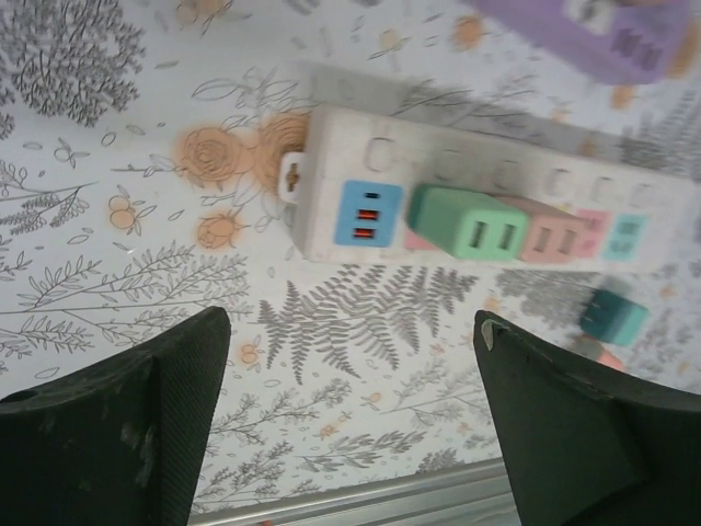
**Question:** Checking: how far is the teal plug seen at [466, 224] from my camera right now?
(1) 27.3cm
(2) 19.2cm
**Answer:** (2)

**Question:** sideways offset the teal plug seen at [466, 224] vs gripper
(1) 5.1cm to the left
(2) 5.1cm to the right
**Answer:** (2)

